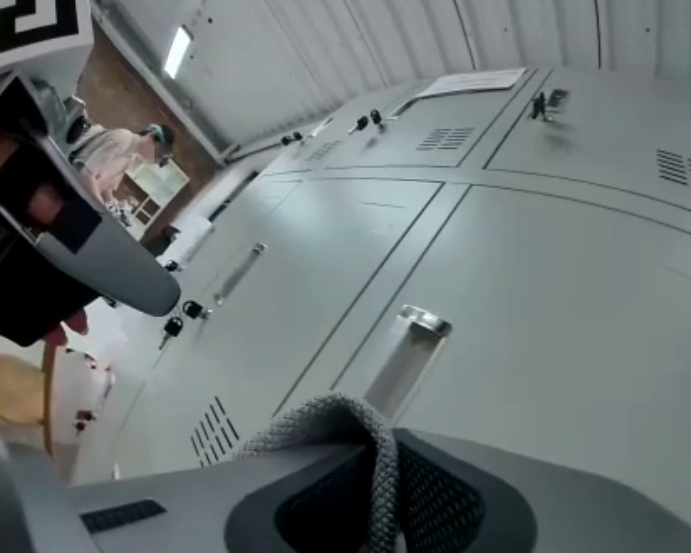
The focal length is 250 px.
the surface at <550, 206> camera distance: 7 in.
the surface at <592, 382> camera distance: 4 in.
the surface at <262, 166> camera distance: 147 in.
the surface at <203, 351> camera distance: 12 in.
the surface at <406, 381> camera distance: 6 in.
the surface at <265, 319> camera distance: 11 in.
